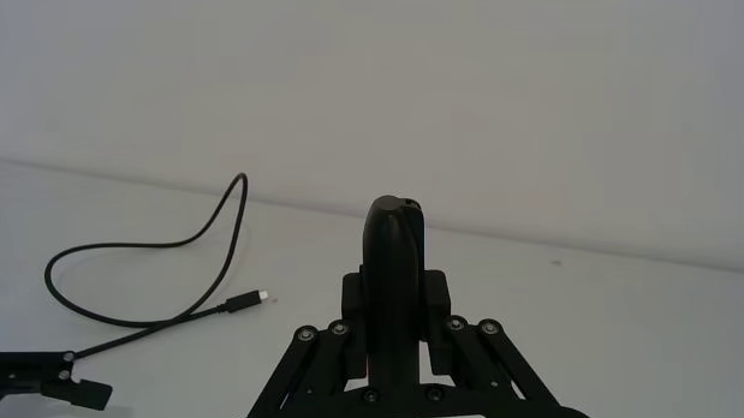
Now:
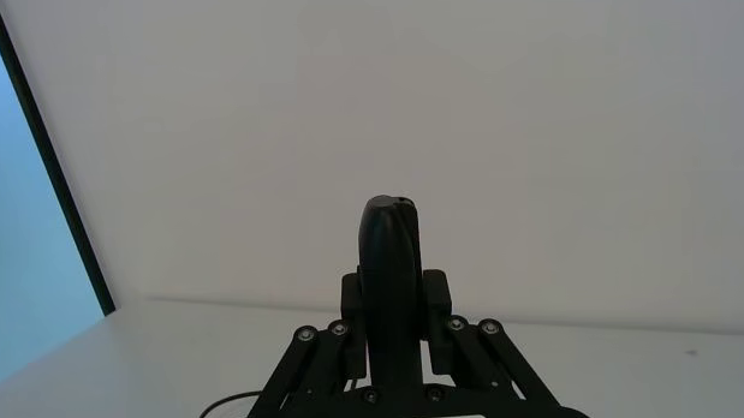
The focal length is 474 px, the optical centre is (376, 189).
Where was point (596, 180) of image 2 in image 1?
[507, 79]
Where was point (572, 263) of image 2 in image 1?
[468, 165]
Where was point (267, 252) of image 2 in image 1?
[145, 115]
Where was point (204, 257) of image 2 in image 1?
[68, 112]
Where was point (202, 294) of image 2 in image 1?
[63, 156]
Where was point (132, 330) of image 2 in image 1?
out of view
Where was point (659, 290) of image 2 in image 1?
[542, 201]
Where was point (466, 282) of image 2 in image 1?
[360, 173]
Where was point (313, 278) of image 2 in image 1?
[195, 150]
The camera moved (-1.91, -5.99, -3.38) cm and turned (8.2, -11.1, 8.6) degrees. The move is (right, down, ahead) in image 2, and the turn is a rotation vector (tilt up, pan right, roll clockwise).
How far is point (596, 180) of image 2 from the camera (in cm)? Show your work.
Same point in image 1: (507, 79)
Lens distortion: small
Without the rotation = (507, 79) rotated by (-8.2, 11.1, -8.6) degrees = (593, 117)
Parallax in y = 117 - 180 = -63 px
Pixels from centre = 117 - 189 = -72 px
Depth = (focal length × move down - pixels from centre × move ahead) / parallax = (474 × (-5.99) - (-72) × (-3.38)) / (-63) = (-2839.26 - 243.36) / (-63) = -3082.62 / (-63) = 48.9 cm
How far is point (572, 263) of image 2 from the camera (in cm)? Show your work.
Same point in image 1: (468, 165)
Lens distortion: small
Without the rotation = (468, 165) rotated by (-8.2, 11.1, -8.6) degrees = (568, 212)
Parallax in y = 212 - 263 = -51 px
Pixels from centre = 212 - 189 = 23 px
Depth = (focal length × move down - pixels from centre × move ahead) / parallax = (474 × (-5.99) - 23 × (-3.38)) / (-51) = (-2839.26 - (-77.74)) / (-51) = -2761.52 / (-51) = 54.1 cm
